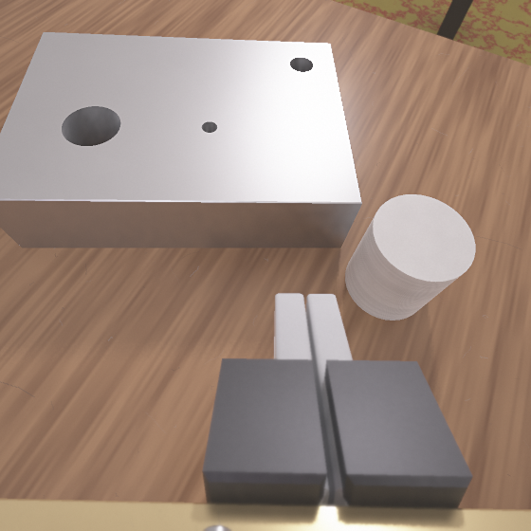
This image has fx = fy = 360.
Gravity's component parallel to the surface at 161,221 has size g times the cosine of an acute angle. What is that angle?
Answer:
0 deg
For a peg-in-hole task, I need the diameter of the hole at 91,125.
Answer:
27 millimetres
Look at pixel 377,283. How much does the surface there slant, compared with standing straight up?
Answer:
0 deg
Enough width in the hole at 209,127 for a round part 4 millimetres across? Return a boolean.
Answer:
true
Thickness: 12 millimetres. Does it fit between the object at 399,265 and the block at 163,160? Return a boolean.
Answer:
false
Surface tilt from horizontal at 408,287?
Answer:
90 deg
